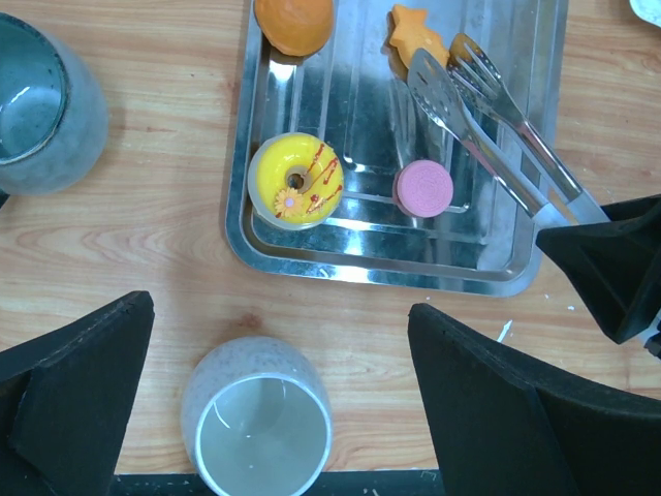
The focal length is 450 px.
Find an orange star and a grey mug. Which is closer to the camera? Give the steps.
Orange star: pixel (413, 31), depth ~ 34.2 cm
Grey mug: pixel (2, 102), depth ~ 29.6 cm
Depths: 29.6 < 34.2
Closer: grey mug
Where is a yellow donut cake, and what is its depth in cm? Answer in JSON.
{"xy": [295, 178], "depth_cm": 31.3}
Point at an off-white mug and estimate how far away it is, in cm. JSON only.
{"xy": [257, 419], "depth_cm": 32.6}
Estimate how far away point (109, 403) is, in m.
0.114
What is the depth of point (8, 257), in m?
0.307
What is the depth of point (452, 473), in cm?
10.9
